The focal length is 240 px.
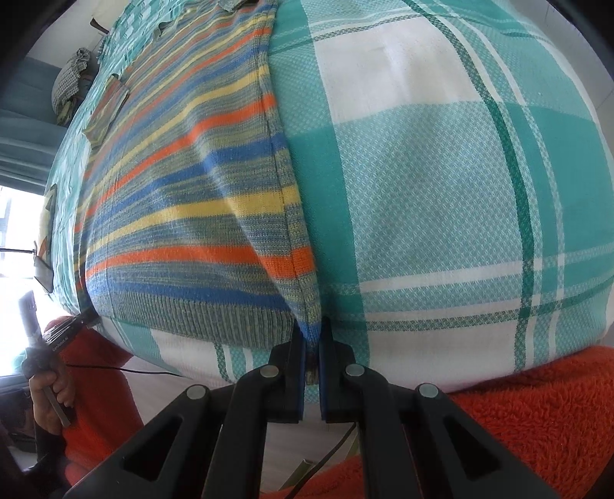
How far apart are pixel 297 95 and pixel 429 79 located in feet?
0.223

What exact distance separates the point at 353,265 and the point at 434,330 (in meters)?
0.045

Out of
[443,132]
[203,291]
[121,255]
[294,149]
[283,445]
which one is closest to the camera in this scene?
[443,132]

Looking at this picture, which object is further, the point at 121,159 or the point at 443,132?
the point at 121,159

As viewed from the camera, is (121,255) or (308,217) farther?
(121,255)

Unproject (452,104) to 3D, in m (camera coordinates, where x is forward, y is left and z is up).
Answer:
(0.072, -0.063, 0.070)

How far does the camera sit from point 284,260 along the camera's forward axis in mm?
99

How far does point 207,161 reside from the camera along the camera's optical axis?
0.389 ft

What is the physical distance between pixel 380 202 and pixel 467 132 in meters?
0.052

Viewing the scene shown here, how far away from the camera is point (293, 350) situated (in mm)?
87

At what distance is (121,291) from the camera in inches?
6.38

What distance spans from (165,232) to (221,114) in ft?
0.275

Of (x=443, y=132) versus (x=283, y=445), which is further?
(x=283, y=445)

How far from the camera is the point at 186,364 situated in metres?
0.147

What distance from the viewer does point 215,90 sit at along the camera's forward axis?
0.120 metres

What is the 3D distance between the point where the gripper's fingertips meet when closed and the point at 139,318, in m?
0.150

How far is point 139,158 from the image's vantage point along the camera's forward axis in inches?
6.02

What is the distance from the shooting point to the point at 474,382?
8.4cm

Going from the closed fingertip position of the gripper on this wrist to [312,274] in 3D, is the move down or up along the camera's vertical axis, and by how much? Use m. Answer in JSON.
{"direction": "up", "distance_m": 0.032}

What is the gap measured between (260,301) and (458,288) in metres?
0.089

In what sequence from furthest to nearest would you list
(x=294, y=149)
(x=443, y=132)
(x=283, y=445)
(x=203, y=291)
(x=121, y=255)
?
(x=283, y=445) → (x=121, y=255) → (x=203, y=291) → (x=294, y=149) → (x=443, y=132)

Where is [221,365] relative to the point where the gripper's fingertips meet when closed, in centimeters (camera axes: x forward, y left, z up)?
(0.2, 5.6, -2.8)

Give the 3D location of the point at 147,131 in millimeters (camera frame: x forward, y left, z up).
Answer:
(152, 148, 120)

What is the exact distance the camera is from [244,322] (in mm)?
117

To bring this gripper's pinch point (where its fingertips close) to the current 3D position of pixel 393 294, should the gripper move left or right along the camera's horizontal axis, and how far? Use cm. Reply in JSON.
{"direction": "right", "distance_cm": 3.3}

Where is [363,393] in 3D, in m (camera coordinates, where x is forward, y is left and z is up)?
(0.061, -0.016, -0.039)

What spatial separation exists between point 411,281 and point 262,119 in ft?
0.351
